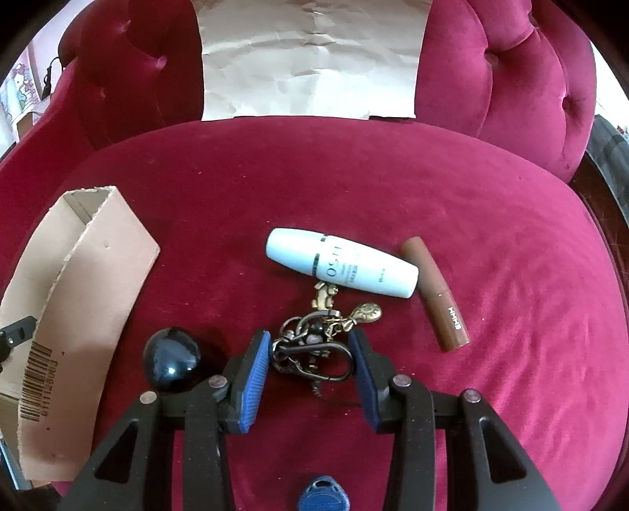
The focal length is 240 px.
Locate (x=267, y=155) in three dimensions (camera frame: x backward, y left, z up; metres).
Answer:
(-0.218, 0.043, 0.116)

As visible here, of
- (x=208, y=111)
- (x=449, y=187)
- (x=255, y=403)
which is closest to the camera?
(x=255, y=403)

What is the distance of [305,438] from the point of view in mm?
106

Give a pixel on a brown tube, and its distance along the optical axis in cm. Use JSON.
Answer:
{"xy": [436, 292], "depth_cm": 12.6}

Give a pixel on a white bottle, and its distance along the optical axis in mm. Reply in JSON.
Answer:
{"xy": [340, 260], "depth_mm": 129}

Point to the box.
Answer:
(78,298)

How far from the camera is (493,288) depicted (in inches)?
5.45

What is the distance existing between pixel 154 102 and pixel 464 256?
20.40 inches

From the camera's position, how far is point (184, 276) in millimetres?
155

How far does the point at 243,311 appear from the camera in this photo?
14.2 centimetres

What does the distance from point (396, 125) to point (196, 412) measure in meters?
0.327

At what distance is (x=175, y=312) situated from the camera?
5.62 inches

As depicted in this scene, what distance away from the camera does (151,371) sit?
0.298 ft

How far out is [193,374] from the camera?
0.095 meters

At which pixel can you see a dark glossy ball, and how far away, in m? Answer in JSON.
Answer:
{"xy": [171, 360], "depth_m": 0.093}

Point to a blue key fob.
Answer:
(323, 495)

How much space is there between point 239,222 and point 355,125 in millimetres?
187

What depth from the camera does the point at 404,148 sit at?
21.8 cm

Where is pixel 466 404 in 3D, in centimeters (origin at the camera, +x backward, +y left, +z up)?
(-6.1, -5.3, -4.5)

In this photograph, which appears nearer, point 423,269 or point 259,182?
point 423,269

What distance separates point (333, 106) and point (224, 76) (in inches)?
6.77

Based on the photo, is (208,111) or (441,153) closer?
(441,153)
